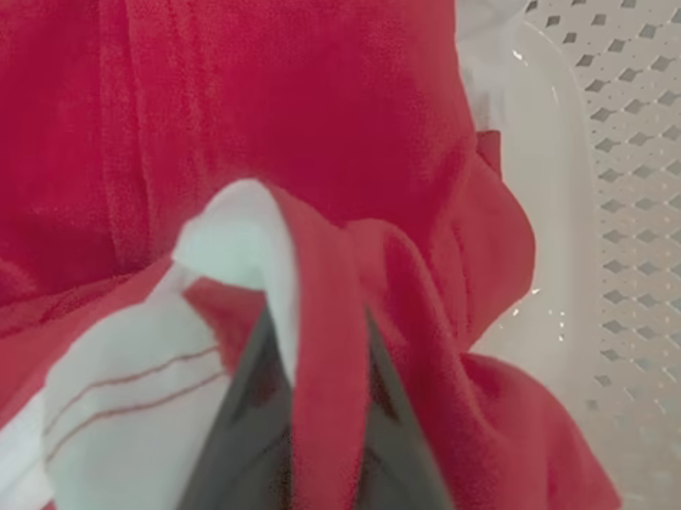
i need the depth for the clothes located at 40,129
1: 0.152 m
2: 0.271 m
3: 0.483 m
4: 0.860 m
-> 1
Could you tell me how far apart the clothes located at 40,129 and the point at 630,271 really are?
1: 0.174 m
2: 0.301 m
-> 1
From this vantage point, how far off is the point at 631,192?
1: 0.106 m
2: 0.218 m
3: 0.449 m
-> 2
